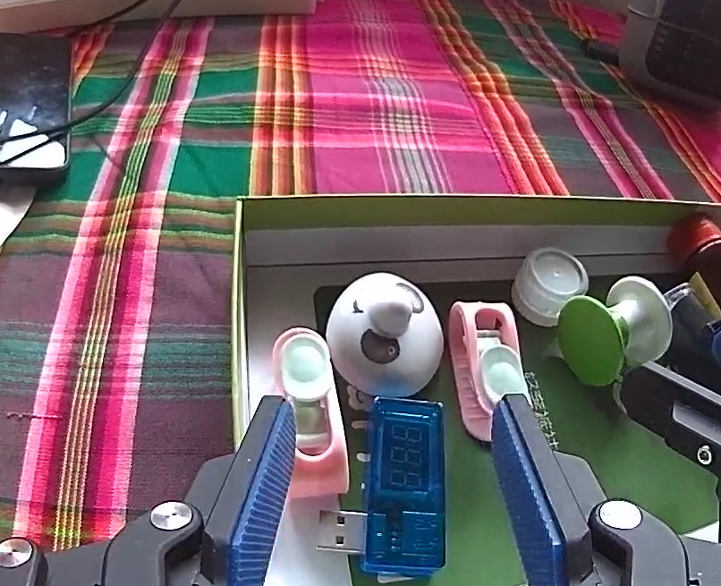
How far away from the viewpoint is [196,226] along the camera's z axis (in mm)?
220

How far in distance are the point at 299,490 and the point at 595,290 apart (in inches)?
5.95

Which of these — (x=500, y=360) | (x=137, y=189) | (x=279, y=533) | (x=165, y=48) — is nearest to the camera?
(x=279, y=533)

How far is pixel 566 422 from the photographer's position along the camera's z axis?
0.182m

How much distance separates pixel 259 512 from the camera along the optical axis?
0.292ft

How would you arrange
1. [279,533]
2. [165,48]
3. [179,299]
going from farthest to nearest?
[165,48]
[179,299]
[279,533]

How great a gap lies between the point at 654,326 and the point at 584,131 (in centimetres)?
17.7

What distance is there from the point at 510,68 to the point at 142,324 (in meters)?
0.294

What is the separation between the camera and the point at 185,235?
21.6 centimetres

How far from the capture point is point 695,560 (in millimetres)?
67

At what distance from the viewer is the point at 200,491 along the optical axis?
8.9 centimetres

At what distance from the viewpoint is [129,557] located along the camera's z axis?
70mm

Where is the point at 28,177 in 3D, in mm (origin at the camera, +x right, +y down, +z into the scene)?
(-154, -51, 217)

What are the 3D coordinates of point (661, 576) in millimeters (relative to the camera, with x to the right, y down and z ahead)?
(41, 40, 61)

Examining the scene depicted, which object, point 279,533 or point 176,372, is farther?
point 176,372

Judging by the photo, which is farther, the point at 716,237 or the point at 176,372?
the point at 716,237

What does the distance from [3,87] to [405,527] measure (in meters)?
0.292

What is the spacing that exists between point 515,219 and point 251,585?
16.8cm

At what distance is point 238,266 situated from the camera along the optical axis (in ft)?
0.551

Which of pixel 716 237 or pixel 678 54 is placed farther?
pixel 678 54

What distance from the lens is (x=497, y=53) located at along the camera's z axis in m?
0.367

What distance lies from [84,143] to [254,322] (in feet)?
0.477

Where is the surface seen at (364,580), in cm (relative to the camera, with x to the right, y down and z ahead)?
(0.0, 8.1, 14.1)
